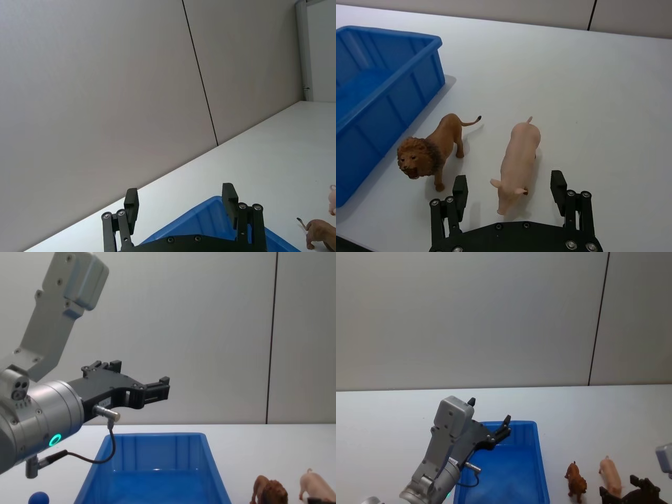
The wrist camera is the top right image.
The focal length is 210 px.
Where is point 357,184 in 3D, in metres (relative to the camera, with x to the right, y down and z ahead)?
(-0.153, 0.061, 0.214)

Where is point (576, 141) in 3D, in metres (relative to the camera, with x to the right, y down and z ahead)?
(0.089, 0.018, 0.251)

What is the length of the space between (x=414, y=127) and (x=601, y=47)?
366 mm

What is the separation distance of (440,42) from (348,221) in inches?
9.31

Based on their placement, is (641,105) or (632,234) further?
(641,105)

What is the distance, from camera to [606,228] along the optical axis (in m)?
0.184

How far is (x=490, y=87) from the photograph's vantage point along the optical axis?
327 mm

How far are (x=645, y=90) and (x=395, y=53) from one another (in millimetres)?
394

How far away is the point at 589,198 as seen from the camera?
14.5cm

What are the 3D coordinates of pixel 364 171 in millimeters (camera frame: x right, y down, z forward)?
(-148, 48, 219)

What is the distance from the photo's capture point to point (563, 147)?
0.246m

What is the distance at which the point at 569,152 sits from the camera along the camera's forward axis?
241 mm

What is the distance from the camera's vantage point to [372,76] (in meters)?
0.350

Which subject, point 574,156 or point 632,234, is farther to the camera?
point 574,156

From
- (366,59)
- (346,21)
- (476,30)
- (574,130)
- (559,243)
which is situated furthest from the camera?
(346,21)

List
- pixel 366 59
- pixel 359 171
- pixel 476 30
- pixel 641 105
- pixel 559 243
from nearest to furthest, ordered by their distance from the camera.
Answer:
pixel 559 243, pixel 359 171, pixel 641 105, pixel 366 59, pixel 476 30

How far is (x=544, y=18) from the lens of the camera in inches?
18.62

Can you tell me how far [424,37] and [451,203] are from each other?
9.84 inches

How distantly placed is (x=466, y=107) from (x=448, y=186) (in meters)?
0.121

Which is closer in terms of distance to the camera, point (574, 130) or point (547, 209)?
point (547, 209)

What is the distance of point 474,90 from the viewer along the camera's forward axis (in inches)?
12.71

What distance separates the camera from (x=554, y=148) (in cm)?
24.5

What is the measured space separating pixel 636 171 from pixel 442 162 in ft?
0.662
